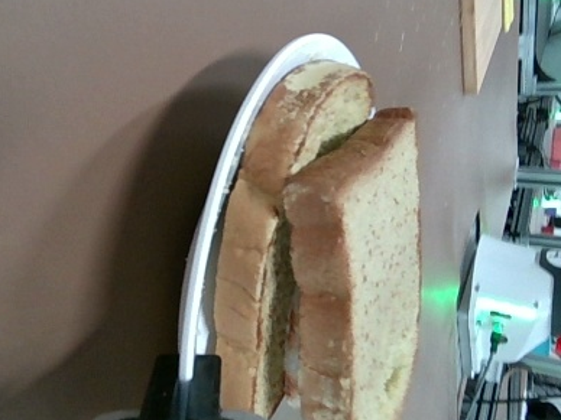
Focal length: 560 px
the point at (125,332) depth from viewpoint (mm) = 183
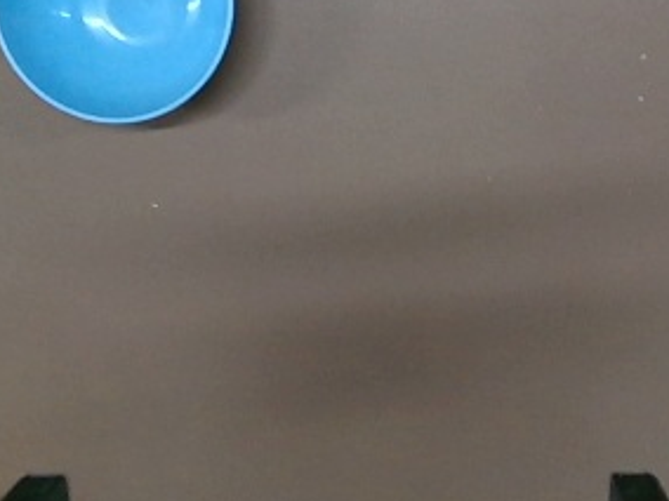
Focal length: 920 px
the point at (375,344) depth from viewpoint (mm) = 577
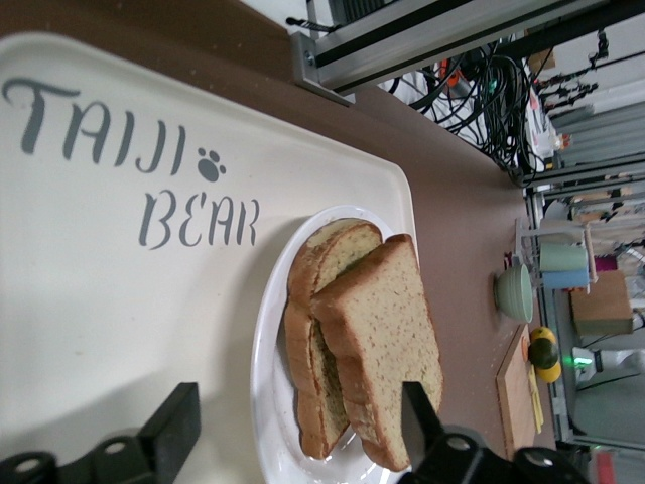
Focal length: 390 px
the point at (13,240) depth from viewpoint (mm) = 143
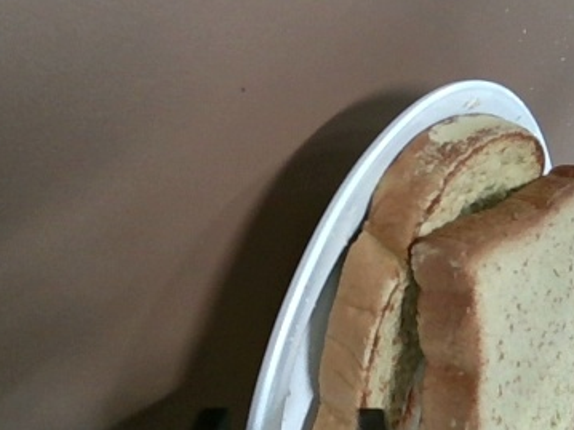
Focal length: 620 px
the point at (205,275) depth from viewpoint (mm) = 166
